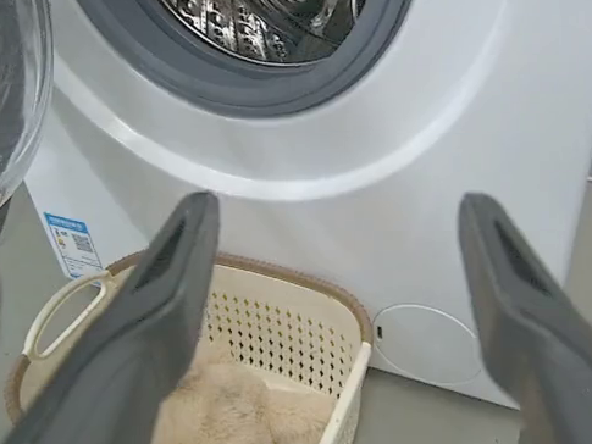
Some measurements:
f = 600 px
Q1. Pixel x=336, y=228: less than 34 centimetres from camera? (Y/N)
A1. N

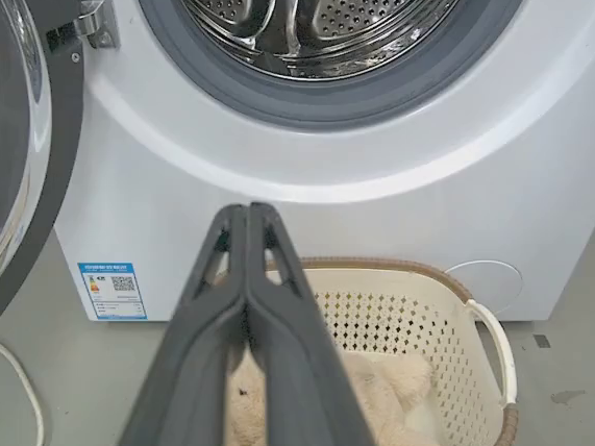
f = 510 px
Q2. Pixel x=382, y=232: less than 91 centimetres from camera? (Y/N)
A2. Y

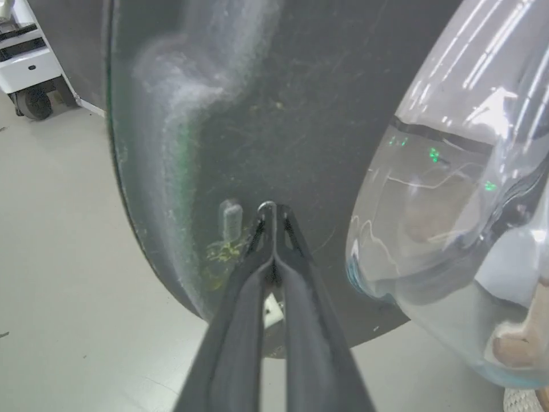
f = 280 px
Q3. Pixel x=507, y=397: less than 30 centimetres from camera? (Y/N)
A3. N

